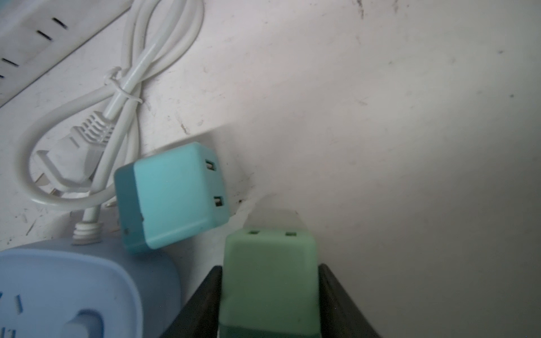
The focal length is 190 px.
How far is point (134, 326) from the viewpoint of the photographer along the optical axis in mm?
79

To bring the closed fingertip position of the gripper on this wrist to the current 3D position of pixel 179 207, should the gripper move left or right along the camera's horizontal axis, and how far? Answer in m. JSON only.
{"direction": "left", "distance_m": 0.040}

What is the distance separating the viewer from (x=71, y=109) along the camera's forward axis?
10.5cm

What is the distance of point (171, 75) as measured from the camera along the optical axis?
125mm

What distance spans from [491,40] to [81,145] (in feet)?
0.763

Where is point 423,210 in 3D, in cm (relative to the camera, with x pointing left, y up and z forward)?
(-7.7, -2.1, 9.5)

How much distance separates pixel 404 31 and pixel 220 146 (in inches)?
4.78

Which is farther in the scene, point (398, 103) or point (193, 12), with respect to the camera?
point (193, 12)

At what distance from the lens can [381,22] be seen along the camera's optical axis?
0.109 metres

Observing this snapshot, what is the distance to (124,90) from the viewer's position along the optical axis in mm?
113

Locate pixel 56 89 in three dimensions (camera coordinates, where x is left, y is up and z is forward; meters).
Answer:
(0.154, 0.052, 0.137)

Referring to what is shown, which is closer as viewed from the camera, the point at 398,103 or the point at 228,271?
the point at 228,271

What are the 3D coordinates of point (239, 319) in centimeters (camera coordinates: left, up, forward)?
(1.2, -5.8, 7.6)

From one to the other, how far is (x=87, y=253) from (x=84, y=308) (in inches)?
0.82

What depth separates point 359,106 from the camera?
0.345 ft

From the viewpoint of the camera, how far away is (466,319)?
3.42 inches

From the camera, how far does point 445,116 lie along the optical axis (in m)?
0.098

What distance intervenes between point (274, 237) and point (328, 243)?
0.034m

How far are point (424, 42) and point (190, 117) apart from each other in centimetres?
14.0

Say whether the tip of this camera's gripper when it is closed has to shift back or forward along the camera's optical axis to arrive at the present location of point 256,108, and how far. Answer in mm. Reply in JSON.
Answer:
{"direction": "forward", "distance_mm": 19}

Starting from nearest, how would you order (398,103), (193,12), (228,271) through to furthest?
(228,271) → (398,103) → (193,12)

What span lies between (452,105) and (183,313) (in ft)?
0.492

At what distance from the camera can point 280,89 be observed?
113mm

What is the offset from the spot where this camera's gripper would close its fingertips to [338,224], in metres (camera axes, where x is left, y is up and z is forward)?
(-0.037, 0.022, 0.005)

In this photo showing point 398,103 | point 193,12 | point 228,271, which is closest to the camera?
point 228,271

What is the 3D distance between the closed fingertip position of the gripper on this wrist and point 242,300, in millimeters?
20

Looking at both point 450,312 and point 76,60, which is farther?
point 76,60
